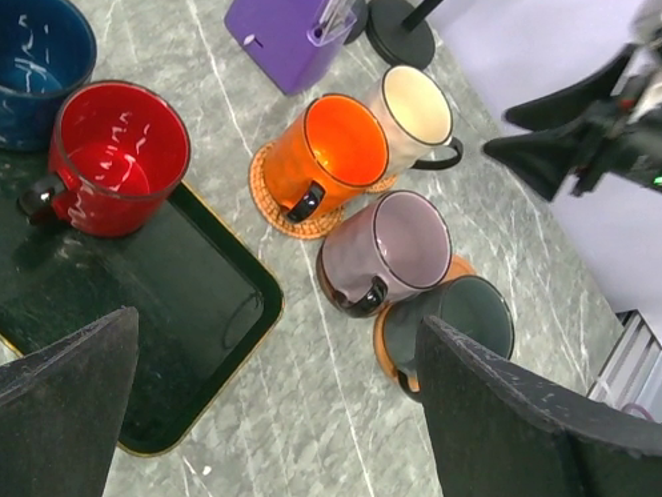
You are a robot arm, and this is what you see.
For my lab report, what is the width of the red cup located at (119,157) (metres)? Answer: 0.081
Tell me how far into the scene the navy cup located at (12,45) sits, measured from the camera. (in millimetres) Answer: 382
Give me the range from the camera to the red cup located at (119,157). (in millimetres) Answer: 415
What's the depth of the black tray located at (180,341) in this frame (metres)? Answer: 0.412
